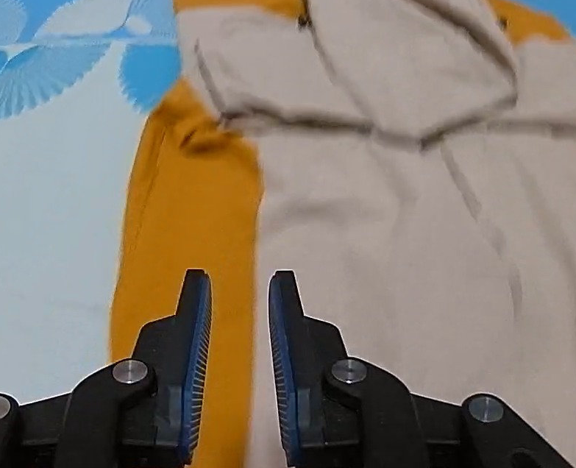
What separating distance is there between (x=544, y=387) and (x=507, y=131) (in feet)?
0.90

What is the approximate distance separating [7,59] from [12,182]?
225 millimetres

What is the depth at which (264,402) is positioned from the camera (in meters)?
0.29

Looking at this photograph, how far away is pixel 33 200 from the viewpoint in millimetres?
363

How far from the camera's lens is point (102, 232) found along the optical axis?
0.35 meters

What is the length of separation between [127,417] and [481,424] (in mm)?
64

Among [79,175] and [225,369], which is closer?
[225,369]

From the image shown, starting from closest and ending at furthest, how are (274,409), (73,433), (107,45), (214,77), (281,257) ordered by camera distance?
(73,433) < (274,409) < (281,257) < (214,77) < (107,45)

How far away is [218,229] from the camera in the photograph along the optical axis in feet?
1.16

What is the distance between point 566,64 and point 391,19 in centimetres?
25.6

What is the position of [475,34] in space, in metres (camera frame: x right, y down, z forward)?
(0.228, -0.225, 0.465)

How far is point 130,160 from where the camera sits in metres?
0.40

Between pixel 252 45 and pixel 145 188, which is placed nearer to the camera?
pixel 145 188

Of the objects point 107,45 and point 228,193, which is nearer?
point 228,193

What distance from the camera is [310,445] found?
7.3cm

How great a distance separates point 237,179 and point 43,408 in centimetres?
31.6

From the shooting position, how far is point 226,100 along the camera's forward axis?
0.41m

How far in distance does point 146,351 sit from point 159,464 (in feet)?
0.09

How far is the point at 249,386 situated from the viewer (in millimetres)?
292

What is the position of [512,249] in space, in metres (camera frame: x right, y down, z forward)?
(0.192, 0.019, 0.355)

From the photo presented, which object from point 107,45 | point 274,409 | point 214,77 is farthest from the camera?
point 107,45

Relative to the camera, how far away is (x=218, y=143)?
39.4cm

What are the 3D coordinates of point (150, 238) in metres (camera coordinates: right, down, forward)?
(-0.106, 0.005, 0.341)
